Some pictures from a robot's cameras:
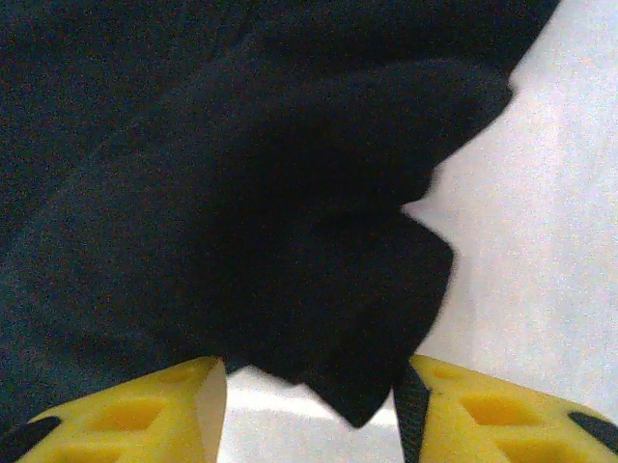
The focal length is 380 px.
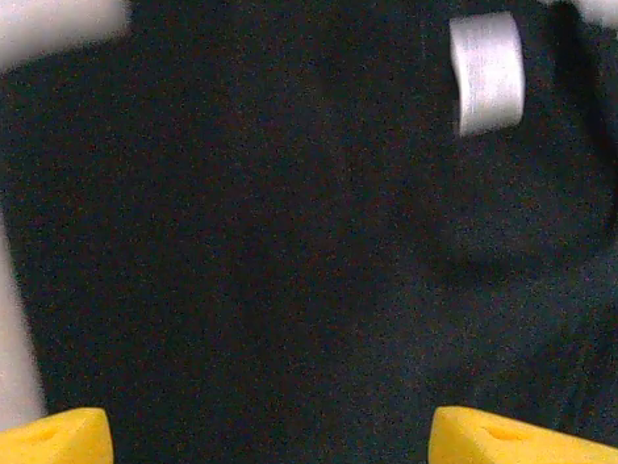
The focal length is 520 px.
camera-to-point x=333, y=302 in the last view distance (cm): 17.6
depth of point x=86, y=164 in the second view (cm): 13.0
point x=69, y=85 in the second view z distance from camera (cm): 12.8
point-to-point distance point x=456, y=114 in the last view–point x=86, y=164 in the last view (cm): 14.2
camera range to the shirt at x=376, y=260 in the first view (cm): 10.0
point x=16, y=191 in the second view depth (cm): 12.2
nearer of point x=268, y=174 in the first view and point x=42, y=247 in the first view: point x=268, y=174 in the first view
